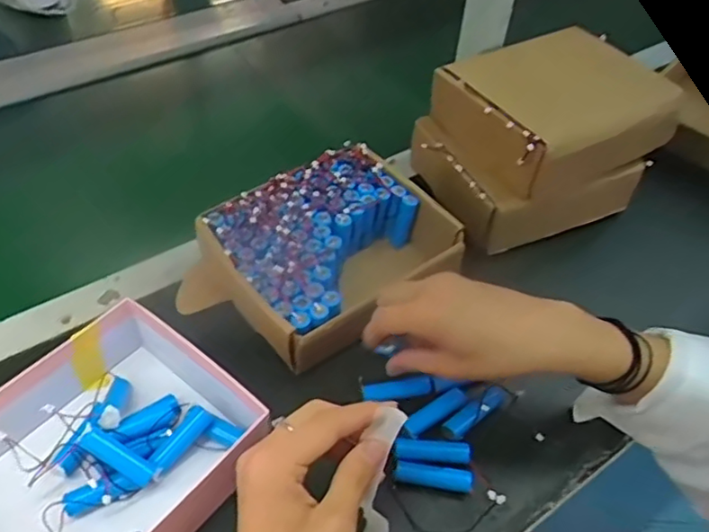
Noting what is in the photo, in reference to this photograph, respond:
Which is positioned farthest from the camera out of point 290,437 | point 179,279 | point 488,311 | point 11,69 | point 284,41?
point 11,69

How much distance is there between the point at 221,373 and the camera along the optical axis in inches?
15.21

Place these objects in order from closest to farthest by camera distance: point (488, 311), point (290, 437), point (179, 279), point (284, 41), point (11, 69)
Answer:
point (290, 437) → point (488, 311) → point (179, 279) → point (284, 41) → point (11, 69)

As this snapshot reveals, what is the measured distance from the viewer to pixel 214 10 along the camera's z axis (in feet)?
2.872

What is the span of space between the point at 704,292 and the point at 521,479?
272 millimetres

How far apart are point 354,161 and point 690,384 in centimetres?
29.9

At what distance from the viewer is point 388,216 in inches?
20.03

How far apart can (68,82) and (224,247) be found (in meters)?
0.810

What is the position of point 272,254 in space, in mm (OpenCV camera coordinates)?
(-61, -8, 454)

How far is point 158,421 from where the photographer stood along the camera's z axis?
398 mm

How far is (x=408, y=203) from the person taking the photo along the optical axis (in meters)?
0.500

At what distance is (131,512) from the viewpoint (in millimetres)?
374

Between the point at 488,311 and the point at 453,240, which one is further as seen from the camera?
the point at 453,240

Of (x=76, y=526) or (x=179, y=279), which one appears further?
(x=179, y=279)

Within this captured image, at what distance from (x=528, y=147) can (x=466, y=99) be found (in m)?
0.080

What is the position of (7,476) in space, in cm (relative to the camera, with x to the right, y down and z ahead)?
(-21.8, 13.3, 38.6)

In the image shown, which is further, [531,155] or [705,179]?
[705,179]

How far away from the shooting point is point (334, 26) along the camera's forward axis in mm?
775

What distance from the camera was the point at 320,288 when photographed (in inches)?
17.21

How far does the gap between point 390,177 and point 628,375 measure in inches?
9.61

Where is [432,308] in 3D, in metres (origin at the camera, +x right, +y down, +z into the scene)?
(0.046, 0.025, 0.365)

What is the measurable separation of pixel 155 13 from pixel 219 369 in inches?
30.66

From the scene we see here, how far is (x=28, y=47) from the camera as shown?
0.856 meters
